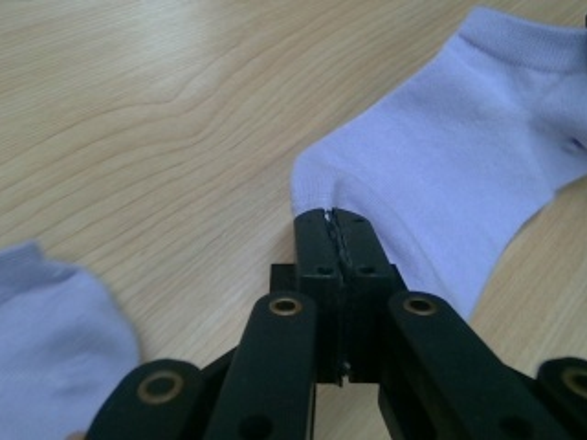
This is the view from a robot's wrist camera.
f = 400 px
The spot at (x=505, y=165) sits 0.19 m from the camera.
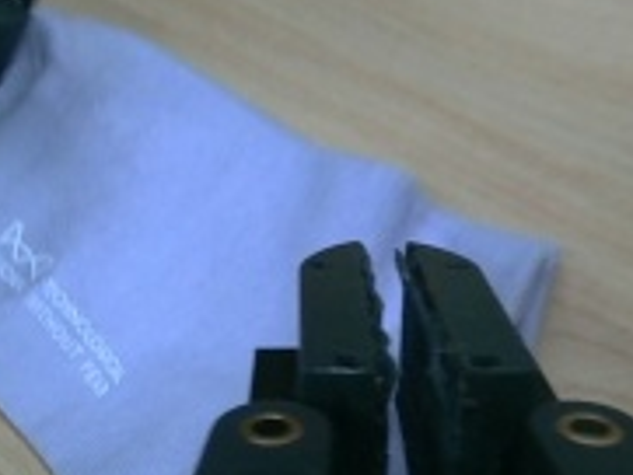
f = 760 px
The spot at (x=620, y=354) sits 0.14 m from the camera.
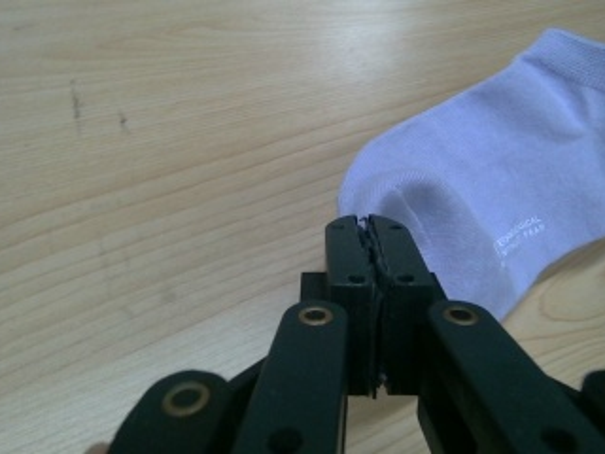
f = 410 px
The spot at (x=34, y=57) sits 0.23 m from the camera.
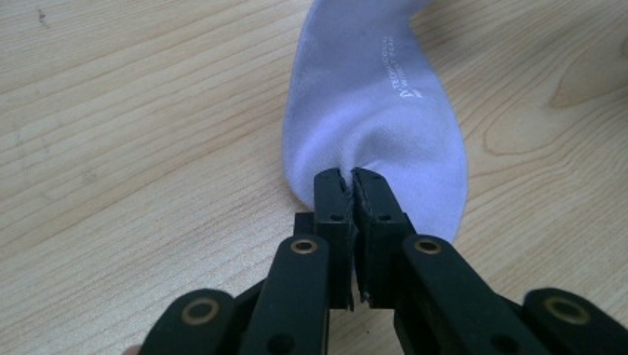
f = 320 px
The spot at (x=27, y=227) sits 0.11 m from the camera.
